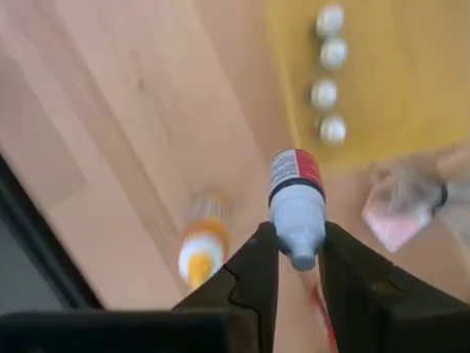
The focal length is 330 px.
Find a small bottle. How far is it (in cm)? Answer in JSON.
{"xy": [206, 236], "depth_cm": 20.0}
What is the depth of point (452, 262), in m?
0.326
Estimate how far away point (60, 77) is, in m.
0.249
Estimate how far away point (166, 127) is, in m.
0.266
